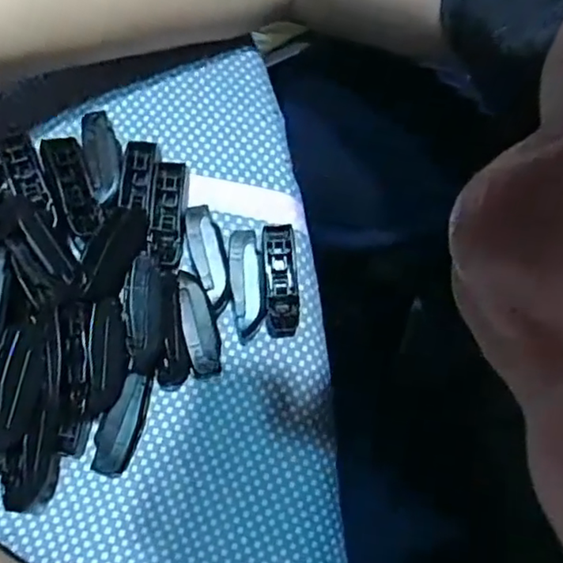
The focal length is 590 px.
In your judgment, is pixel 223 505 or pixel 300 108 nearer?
pixel 223 505

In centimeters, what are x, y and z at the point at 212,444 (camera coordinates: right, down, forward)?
(-3.5, 8.3, 29.8)

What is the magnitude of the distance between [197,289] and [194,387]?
51 millimetres

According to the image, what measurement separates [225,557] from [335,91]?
29.9 centimetres

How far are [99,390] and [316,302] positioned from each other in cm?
12.0

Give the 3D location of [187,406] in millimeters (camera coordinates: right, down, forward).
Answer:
(-48, 65, 303)

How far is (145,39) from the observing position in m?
0.303

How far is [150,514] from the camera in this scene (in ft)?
0.956

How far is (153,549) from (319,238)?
269 millimetres

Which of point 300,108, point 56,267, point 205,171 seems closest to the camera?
point 56,267

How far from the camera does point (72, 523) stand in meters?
0.291

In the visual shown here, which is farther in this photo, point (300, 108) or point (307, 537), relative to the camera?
point (300, 108)

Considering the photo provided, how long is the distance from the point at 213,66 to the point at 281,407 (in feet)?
0.653

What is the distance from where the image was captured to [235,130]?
33.3 cm

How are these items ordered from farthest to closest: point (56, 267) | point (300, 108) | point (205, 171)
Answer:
point (300, 108)
point (205, 171)
point (56, 267)

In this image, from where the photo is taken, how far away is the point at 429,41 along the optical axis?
29.6 centimetres

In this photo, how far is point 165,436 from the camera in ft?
0.983

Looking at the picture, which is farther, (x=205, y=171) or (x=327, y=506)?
(x=205, y=171)

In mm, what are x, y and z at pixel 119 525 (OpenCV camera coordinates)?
(-80, 121, 290)

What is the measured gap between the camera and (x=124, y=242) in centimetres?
29.3

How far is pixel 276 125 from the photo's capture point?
336 mm

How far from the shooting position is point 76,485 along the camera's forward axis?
29.5 cm

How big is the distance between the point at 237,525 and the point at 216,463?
31 mm
